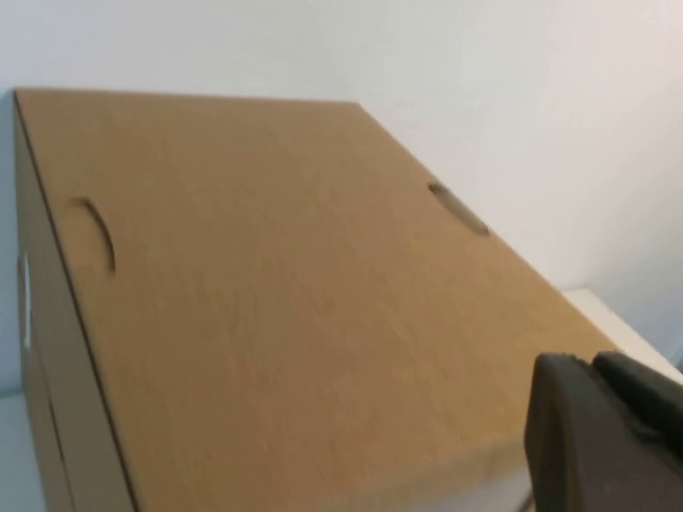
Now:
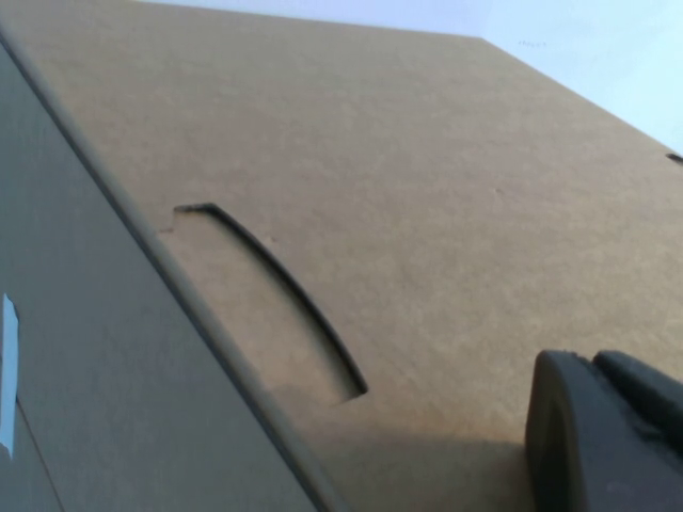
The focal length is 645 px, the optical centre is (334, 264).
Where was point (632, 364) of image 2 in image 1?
on the gripper
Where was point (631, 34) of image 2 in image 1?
[495, 120]
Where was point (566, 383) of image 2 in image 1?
on the gripper
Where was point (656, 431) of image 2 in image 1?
on the gripper
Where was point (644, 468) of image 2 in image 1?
on the gripper
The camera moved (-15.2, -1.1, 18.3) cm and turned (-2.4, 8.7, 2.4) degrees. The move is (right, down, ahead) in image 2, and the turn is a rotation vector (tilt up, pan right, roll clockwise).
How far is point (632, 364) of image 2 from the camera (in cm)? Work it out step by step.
Match in image 1: it moves with the camera, so can't triangulate
Depth ≈ 10.5 cm
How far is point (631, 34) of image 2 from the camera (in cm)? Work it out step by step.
Match in image 1: (495, 120)
Lens distortion: small
Without the rotation = (495, 120) rotated by (2.4, -8.7, -2.4) degrees = (389, 91)
Shift in x = 389 − 631 = -242 px
Pixels from centre = 389 − 334 = 55 px
Depth = (focal length × move right − pixels from centre × move ahead) ÷ shift = (645 × (-15.2) − 55 × 18.3) ÷ (-242) = (-9804 − 1006.5) ÷ (-242) = -10810.5 ÷ (-242) = 44.7 cm
